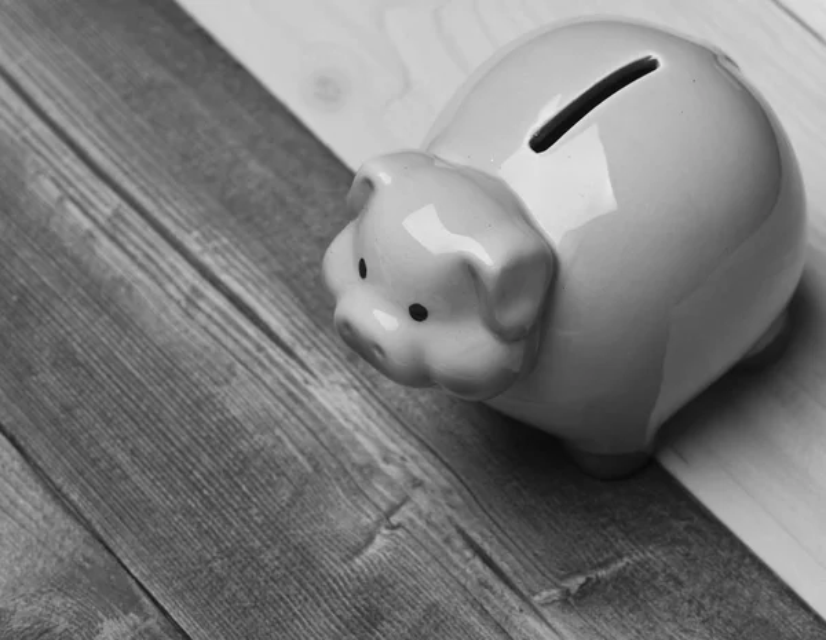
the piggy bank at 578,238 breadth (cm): 9.8
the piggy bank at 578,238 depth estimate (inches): 18.5
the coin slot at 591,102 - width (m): 0.004
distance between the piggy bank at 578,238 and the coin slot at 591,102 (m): 0.034
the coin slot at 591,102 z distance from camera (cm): 48.1
